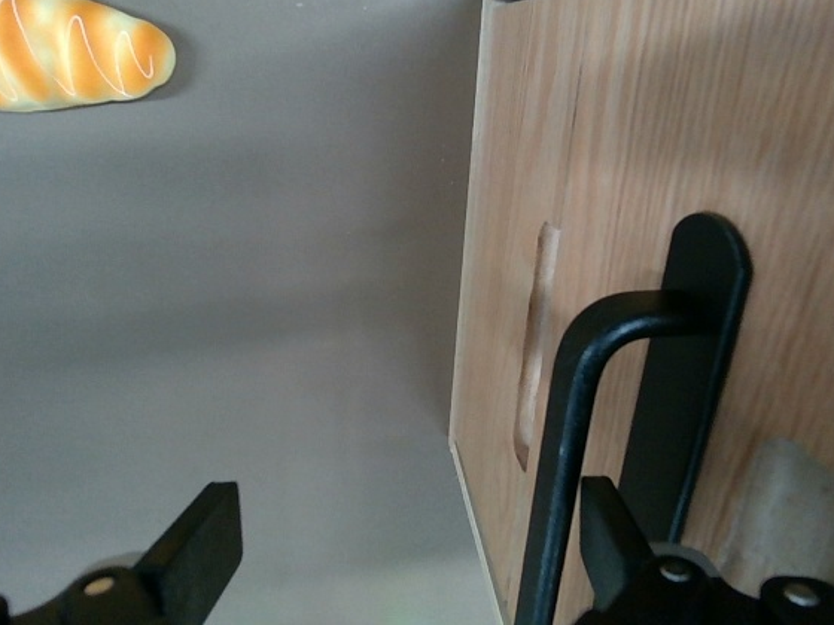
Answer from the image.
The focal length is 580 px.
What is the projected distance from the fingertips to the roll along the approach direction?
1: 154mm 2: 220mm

1

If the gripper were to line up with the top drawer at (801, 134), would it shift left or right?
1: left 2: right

2

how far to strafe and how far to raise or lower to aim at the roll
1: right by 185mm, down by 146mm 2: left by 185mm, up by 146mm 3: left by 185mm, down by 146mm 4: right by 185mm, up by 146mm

2

